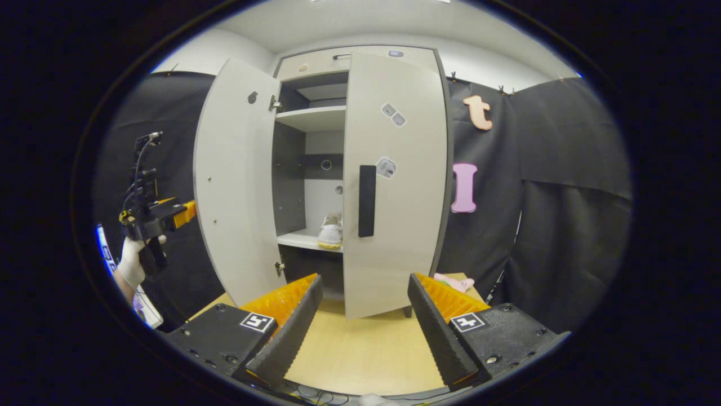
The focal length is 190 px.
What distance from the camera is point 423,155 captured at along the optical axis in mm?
400

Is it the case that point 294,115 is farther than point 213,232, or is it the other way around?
point 294,115

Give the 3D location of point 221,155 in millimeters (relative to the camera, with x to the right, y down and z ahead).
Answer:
(-303, -127, 282)

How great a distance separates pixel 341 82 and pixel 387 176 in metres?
0.433

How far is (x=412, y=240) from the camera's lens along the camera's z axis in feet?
1.451

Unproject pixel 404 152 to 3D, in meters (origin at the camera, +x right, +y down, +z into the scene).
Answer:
(0.096, -0.145, 0.395)

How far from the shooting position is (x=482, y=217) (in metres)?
0.938

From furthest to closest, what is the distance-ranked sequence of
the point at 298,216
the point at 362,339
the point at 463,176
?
the point at 463,176, the point at 298,216, the point at 362,339

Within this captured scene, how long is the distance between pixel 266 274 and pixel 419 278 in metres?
0.490

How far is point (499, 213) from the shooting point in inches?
35.65

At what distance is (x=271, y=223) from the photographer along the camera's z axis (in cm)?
50.0

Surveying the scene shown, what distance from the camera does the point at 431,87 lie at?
1.157 ft

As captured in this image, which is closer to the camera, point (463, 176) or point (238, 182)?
point (238, 182)

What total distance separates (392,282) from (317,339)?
0.341 m

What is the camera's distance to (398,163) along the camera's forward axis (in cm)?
39.9

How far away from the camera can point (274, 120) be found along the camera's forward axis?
44.1 cm

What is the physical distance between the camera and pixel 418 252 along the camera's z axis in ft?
1.485

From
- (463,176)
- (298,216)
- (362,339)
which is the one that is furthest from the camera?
(463,176)

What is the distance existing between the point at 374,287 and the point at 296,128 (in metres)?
0.680

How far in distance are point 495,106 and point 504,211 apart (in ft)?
2.613

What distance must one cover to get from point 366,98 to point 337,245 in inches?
17.83

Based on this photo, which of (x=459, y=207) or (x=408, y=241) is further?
(x=459, y=207)

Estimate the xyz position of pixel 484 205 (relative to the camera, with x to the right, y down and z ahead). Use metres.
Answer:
(0.746, -0.014, 0.923)
